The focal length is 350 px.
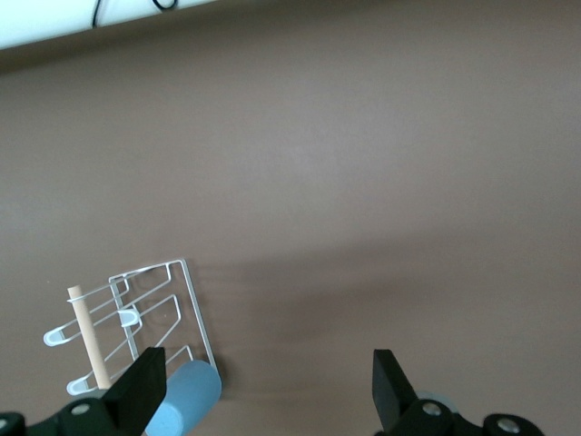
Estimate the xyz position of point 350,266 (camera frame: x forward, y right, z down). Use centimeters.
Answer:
(55.4, 9.1, 7.0)

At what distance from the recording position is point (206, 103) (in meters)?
0.551

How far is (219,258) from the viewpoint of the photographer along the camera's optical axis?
57.2 cm

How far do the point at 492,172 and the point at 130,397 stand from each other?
1.814 ft

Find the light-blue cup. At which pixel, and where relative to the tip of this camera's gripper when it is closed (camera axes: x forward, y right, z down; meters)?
(186, 400), offset (0.296, -0.130, 0.172)

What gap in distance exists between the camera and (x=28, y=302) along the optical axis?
0.609 metres

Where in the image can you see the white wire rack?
(153, 306)

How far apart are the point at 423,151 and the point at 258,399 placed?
0.482m

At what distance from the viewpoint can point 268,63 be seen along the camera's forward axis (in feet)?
1.762

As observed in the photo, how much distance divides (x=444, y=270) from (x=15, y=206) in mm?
717

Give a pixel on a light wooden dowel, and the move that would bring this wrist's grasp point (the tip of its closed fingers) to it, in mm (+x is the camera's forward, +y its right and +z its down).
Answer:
(89, 331), offset (250, -232, 68)

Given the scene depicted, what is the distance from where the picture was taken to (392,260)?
547 mm

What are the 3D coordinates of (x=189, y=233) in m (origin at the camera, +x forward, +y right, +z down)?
(0.573, -0.169, 0.019)

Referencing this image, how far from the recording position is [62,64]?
0.566 m

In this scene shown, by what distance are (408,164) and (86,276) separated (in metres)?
0.561

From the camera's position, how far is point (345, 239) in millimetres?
551

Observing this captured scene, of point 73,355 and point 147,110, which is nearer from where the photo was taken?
point 147,110

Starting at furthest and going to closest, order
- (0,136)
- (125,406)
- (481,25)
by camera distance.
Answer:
(0,136) > (481,25) > (125,406)

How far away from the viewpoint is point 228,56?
541mm
